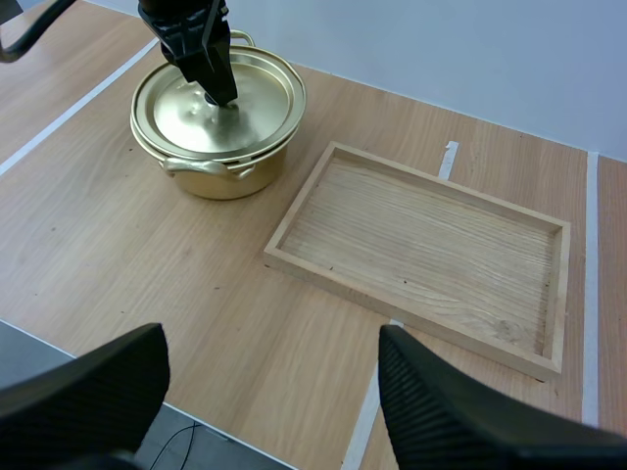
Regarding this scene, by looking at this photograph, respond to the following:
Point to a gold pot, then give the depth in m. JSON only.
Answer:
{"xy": [220, 169], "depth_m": 0.312}

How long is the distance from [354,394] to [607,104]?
418 millimetres

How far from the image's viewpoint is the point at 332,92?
19.87 inches

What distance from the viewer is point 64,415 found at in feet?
0.23

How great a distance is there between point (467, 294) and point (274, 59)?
0.31 metres

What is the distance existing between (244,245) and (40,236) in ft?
0.65

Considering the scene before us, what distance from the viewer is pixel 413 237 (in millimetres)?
374

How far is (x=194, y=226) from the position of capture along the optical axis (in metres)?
0.38

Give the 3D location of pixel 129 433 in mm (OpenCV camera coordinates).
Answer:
(-47, 49, 95)

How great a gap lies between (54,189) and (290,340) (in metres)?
0.30

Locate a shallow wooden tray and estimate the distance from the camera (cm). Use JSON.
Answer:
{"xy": [426, 250], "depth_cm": 36.7}

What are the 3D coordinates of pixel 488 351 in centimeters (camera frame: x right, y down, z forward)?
(14.2, 9.3, 31.1)

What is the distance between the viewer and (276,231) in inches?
13.86

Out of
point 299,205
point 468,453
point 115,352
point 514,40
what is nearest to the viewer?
point 468,453

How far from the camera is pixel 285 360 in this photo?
1.024 feet

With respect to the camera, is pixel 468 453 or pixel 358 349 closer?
pixel 468 453

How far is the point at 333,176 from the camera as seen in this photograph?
413 millimetres

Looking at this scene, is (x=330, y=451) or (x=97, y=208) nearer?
(x=330, y=451)

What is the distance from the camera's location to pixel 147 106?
0.37m
